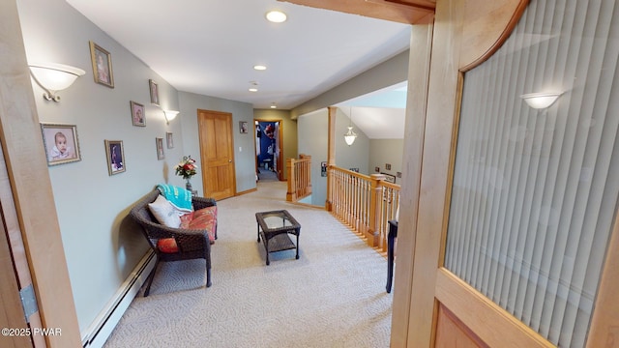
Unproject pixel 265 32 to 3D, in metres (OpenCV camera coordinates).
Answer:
(-0.37, -1.20, 1.99)

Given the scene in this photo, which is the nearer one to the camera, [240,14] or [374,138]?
[240,14]

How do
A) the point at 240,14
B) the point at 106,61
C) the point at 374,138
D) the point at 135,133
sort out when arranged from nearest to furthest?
1. the point at 240,14
2. the point at 106,61
3. the point at 135,133
4. the point at 374,138

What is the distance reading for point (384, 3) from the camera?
76cm

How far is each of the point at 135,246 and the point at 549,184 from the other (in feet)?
10.1

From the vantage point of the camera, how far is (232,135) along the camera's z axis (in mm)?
5660

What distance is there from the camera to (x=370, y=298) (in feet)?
7.05

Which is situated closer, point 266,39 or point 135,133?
point 266,39

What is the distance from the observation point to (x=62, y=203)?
4.76 feet

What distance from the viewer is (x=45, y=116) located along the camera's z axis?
1.37 m

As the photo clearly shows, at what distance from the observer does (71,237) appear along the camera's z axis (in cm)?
151

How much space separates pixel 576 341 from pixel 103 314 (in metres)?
2.51

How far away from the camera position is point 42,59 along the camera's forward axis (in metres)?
1.36

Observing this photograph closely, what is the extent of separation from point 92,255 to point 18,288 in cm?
138

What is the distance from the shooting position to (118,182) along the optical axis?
7.02ft

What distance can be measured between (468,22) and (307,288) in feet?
7.46

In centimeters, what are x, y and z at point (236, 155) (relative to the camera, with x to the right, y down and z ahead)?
(-180, -46, 582)

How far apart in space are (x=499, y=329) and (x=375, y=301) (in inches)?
65.1

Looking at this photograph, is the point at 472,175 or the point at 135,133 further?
the point at 135,133

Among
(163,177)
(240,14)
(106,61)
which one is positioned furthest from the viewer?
(163,177)

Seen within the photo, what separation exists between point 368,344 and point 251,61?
2.94 m

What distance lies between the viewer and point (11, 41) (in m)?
0.61

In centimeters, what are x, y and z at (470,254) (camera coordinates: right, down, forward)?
(50, 25, 73)
